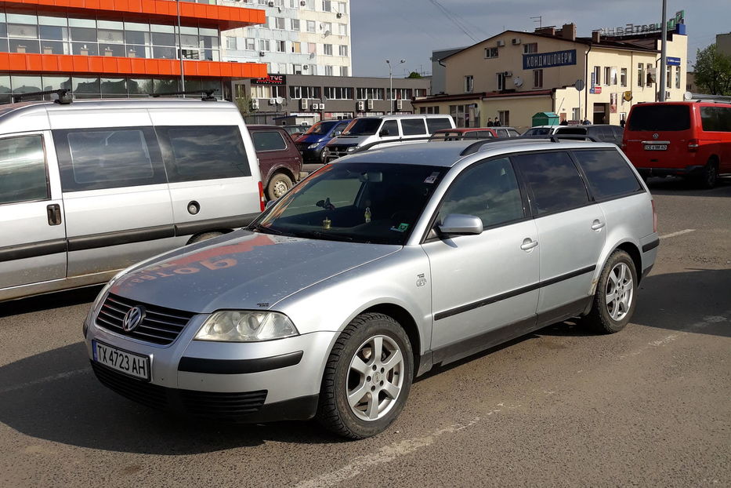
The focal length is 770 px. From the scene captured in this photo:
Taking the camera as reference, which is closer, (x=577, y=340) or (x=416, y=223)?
(x=416, y=223)

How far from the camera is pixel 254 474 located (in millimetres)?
3768

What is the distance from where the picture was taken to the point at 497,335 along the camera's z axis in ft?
16.5

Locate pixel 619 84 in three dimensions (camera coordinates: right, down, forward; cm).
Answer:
(1937, -1216, 5869)

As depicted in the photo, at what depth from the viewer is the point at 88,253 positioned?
7066mm

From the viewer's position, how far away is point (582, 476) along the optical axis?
3680 mm

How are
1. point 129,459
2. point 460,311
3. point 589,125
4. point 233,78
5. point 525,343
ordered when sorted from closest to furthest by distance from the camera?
point 129,459
point 460,311
point 525,343
point 589,125
point 233,78

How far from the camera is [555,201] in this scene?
560 cm

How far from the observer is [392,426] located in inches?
171

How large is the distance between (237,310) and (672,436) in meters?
2.42

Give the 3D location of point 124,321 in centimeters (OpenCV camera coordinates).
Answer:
(-129, 41, 412)

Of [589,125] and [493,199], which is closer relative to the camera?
[493,199]

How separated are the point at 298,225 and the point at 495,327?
1.47 metres

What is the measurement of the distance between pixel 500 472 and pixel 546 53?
58488 mm

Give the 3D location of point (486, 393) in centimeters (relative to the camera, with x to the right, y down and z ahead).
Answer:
(77, 94, 486)

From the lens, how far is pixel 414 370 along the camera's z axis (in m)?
4.52

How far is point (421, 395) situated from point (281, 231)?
1.42m

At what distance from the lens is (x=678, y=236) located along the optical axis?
37.5 ft

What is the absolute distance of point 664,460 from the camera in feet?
12.6

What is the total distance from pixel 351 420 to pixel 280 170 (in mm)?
14090

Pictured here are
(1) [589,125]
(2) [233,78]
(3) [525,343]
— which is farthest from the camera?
(2) [233,78]

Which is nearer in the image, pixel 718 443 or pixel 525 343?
pixel 718 443

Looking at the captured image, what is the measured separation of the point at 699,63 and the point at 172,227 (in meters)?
79.5
